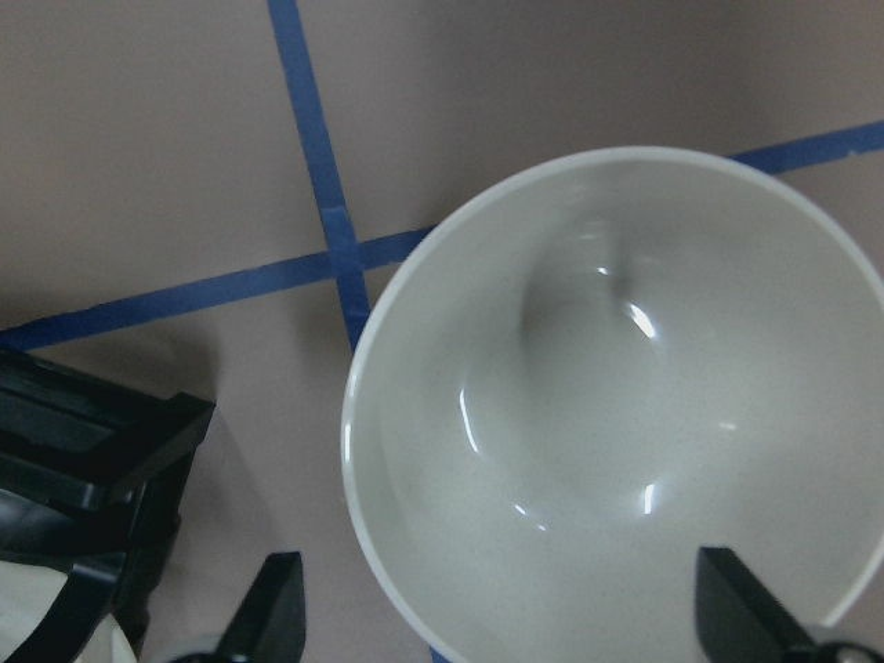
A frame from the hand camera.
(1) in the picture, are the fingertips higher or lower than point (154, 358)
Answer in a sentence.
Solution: In the picture, the fingertips appear lower than point (154, 358).
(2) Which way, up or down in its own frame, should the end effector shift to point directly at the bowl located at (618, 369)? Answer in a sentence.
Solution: In the gripper frame, the vertical direction toward the bowl located at (618, 369) is up.
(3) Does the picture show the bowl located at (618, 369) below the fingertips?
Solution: No.
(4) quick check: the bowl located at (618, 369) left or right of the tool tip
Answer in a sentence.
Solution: Aligning the TCP with the bowl located at (618, 369) requires a shift to the right.
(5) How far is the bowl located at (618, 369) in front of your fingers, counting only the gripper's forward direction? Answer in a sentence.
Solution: The remaining forward travel before the fingers are even with the bowl located at (618, 369) is 77 mm.
